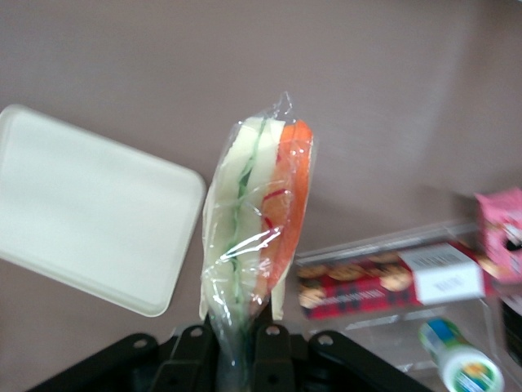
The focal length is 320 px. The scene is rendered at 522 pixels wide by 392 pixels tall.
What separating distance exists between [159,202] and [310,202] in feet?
0.824

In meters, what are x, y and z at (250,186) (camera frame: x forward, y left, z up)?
(0.150, 0.007, 0.005)

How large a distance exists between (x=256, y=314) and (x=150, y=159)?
0.449 metres

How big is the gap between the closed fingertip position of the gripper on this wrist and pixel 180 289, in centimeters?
42.1

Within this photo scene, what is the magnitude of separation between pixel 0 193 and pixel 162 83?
0.359 m

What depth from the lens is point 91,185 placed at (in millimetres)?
537

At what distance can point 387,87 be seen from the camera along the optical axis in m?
0.469

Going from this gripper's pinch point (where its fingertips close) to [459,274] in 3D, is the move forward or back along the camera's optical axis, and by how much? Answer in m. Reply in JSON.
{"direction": "forward", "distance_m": 0.223}

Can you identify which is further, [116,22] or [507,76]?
[116,22]

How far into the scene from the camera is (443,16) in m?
0.451

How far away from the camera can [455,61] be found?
1.493 ft

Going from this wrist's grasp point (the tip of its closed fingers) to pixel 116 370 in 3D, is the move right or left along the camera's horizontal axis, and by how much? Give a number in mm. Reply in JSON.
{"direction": "left", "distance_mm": 34}

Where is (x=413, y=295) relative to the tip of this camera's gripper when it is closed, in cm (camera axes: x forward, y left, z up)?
(23.3, -19.4, -6.9)

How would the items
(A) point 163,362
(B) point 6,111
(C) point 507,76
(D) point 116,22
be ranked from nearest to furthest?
(A) point 163,362, (C) point 507,76, (D) point 116,22, (B) point 6,111

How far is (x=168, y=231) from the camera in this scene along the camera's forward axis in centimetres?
52.9

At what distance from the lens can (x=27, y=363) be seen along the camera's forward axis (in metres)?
0.588

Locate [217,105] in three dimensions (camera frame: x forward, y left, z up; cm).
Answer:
(50.0, 7.5, 14.4)

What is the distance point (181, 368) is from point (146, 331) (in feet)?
1.786

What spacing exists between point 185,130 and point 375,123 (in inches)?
11.77

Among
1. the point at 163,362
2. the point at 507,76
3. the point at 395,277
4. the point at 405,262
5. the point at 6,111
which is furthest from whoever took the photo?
the point at 6,111

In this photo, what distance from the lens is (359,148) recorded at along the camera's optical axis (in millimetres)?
483

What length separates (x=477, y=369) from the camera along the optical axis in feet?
1.081

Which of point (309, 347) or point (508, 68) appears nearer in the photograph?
point (309, 347)

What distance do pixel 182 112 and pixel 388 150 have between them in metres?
0.330

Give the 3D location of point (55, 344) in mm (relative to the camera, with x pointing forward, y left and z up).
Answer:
(578, 389, -275)

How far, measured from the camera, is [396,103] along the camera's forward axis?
470 mm

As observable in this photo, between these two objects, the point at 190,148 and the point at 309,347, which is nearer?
the point at 309,347
